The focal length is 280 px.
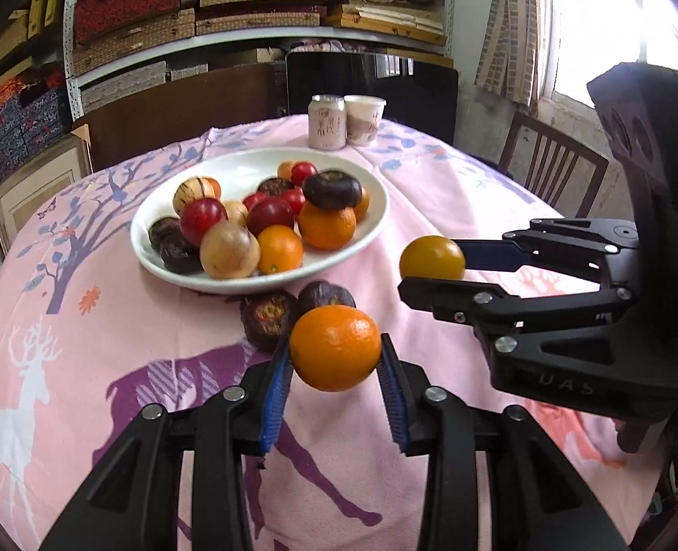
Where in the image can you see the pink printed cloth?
[90, 337]

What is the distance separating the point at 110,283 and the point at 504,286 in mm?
369

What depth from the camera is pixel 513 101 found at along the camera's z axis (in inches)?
40.02

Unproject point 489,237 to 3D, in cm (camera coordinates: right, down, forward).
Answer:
(16.1, -4.1, 26.5)

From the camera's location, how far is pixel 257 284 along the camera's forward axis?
16.5 centimetres

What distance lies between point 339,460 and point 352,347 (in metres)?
0.08

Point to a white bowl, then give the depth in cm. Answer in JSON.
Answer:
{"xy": [374, 229], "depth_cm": 20.9}

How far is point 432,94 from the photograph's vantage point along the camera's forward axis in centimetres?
116.4

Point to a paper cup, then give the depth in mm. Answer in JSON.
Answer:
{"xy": [366, 120], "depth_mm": 413}

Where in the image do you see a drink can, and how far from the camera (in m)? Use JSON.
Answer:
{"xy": [326, 122], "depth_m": 0.397}

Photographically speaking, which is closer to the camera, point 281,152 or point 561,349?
point 561,349

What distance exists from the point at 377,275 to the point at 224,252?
0.400ft

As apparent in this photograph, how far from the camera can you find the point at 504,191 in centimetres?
34.2

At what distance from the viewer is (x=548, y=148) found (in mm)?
603

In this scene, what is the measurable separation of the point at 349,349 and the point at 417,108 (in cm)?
145.0

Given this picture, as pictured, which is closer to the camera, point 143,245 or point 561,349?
point 561,349

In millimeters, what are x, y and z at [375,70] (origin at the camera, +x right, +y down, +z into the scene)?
(170, -915, 985)

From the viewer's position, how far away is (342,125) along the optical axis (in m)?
0.41

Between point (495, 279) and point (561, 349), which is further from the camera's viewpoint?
point (495, 279)

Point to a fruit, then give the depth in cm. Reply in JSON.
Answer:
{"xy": [433, 257], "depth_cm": 12.8}

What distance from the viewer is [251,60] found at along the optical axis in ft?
2.87

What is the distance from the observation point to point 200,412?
0.214 ft
